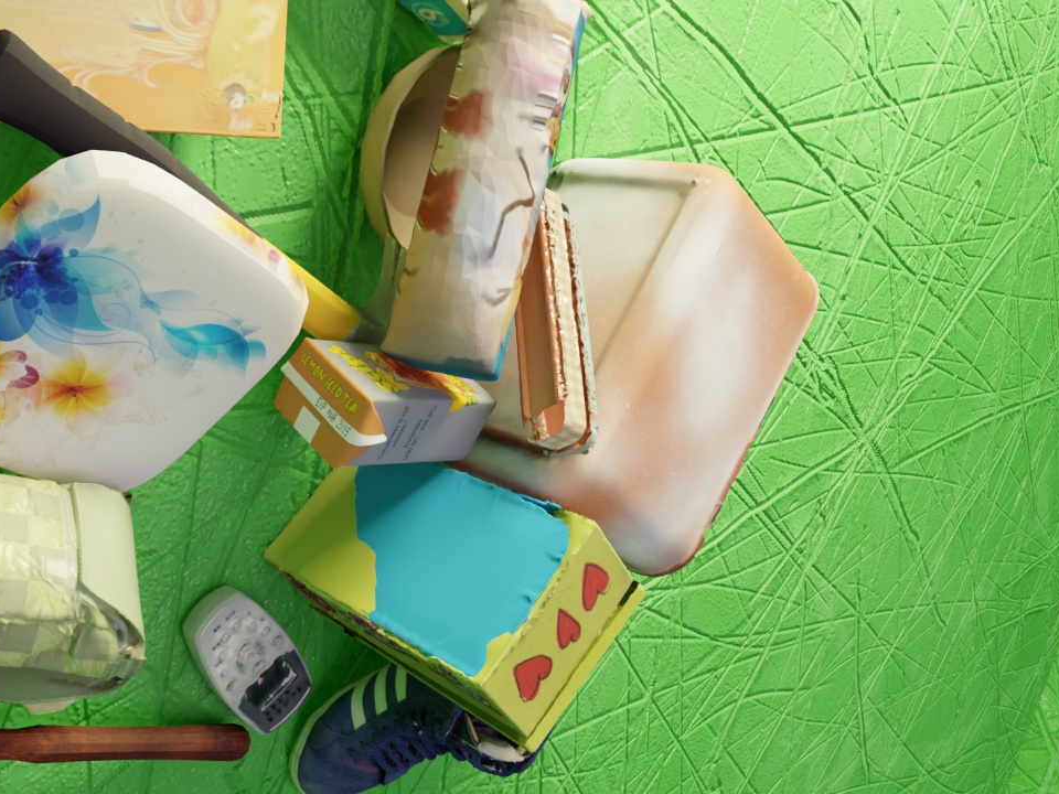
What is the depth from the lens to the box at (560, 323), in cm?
63.5
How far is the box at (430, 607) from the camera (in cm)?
63.9
